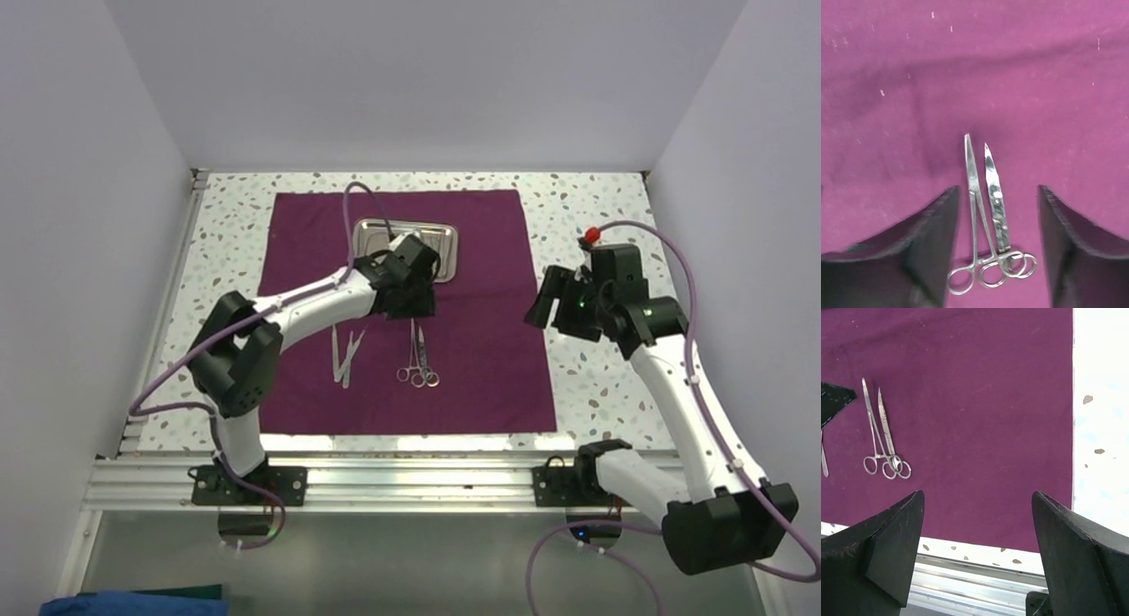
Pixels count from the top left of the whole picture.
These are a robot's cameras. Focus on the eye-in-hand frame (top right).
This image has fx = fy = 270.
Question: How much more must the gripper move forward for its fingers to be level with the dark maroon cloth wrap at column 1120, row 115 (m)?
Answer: 0.086

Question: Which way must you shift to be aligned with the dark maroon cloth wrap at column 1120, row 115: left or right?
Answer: right

